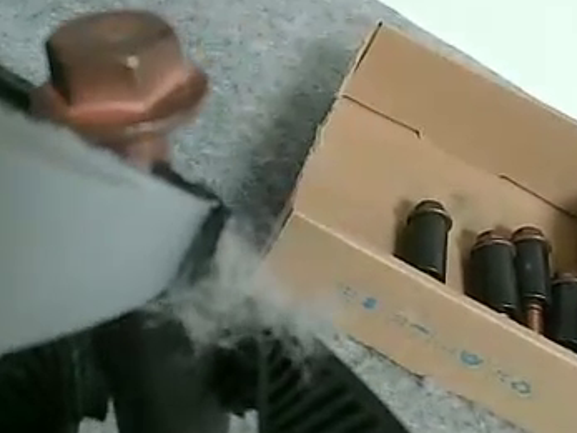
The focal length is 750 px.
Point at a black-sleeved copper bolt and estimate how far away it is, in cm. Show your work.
Pixel: (423, 242)
Opposite edges: (400, 236), (447, 242)
Span in pixels = √((447 - 400)² + (242 - 236)²) = 47 px
Physical span ≈ 2.1 cm
Distance = focal length × physical span / span in pixels = 750 × 2.1 / 47 = 33.5 cm
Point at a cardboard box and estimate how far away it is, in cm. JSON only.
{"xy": [419, 125], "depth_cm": 40.7}
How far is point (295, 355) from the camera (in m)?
0.106
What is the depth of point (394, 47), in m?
0.386
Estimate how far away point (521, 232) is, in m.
0.365
